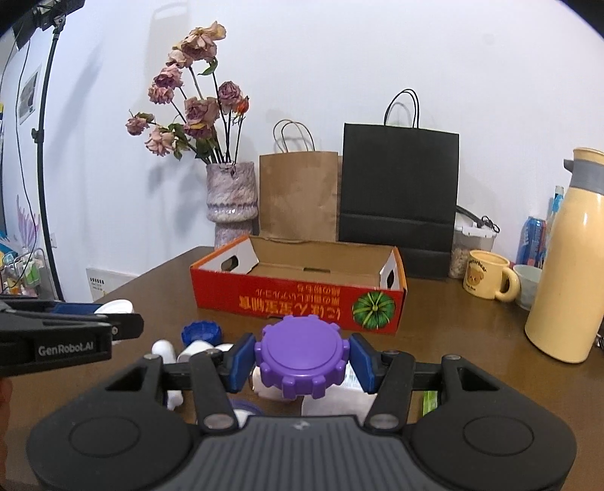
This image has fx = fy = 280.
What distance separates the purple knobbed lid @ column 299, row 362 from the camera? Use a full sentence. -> The estimated depth of the purple knobbed lid @ column 299, row 362 from the camera is 128mm.
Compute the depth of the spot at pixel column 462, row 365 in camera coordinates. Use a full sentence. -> From where the picture was taken, the spot at pixel column 462, row 365 is about 79mm away.
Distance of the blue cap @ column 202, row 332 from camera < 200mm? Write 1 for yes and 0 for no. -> 0
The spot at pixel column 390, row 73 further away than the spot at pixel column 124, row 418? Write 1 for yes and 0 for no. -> 1
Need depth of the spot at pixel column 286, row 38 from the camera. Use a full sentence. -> By my estimate, the spot at pixel column 286, row 38 is 565mm from the camera.
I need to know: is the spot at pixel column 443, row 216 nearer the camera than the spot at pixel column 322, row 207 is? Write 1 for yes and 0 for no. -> 1
